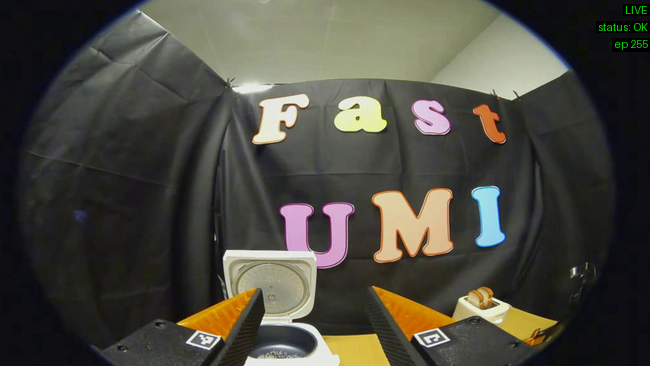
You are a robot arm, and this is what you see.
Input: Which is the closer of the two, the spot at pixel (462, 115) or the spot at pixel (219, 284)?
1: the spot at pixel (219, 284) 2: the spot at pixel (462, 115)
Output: 1
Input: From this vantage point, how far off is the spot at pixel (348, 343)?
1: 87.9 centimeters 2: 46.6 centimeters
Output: 2
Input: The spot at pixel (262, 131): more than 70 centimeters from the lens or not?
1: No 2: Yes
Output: 2
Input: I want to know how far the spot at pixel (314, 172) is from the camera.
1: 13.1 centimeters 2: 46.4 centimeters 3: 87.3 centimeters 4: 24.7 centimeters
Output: 3
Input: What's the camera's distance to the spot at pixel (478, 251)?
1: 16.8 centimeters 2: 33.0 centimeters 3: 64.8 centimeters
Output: 3
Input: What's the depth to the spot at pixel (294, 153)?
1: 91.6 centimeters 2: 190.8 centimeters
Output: 1
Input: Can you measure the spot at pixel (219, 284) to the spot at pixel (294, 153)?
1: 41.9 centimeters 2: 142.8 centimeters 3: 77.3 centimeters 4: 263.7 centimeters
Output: 3
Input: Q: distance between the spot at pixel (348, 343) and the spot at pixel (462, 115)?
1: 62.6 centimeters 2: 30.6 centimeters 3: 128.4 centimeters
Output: 3
